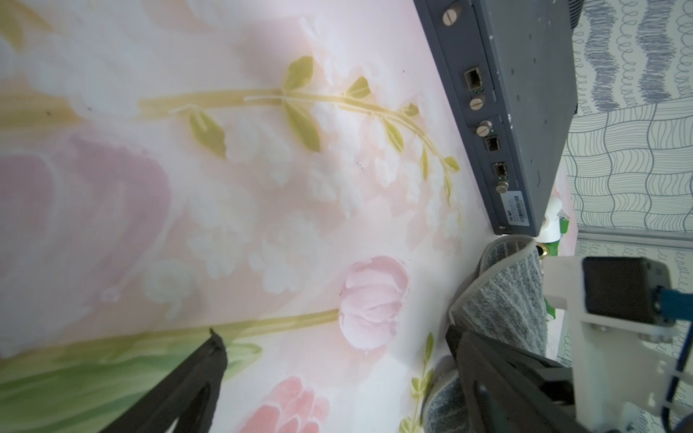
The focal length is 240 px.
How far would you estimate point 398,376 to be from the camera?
7.54 inches

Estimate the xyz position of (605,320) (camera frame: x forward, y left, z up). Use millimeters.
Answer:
(125, -136, -53)

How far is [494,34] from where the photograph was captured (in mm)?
187

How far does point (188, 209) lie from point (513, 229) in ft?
1.058

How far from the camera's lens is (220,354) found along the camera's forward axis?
93 mm

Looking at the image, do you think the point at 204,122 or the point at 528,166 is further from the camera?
the point at 528,166

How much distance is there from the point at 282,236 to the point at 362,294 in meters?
0.072

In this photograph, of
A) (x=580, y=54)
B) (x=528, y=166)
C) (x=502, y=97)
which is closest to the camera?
(x=502, y=97)

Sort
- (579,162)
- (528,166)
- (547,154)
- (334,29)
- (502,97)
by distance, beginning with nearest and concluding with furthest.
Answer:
(334,29) → (502,97) → (528,166) → (547,154) → (579,162)

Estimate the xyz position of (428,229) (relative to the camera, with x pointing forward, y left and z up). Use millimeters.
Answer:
(212, -75, -15)

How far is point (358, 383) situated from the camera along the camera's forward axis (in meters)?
0.166

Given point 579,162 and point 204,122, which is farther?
point 579,162

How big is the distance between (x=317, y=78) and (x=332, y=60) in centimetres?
1.8

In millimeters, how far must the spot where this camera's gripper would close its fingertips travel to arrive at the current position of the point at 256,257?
59

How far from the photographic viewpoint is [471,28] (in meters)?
0.184

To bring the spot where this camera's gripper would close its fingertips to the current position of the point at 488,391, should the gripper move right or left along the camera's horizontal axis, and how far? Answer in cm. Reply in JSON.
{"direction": "right", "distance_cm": 4.7}

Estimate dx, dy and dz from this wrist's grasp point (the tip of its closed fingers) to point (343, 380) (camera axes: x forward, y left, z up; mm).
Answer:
(63, 0, -53)

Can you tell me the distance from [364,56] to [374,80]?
1.5 cm

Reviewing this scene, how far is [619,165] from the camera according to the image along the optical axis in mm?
481

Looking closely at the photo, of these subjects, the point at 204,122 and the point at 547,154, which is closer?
the point at 204,122

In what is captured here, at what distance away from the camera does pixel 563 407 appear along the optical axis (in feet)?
0.474

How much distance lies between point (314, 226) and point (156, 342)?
0.085m

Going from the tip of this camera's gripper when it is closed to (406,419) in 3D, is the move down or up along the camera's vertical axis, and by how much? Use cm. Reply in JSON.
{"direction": "down", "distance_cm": 10.9}

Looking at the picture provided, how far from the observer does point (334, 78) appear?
15.0 centimetres

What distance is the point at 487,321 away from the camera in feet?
0.751

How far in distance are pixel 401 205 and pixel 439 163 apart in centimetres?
6.4

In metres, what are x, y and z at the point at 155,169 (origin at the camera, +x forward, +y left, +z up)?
(0.097, 0.075, 0.016)
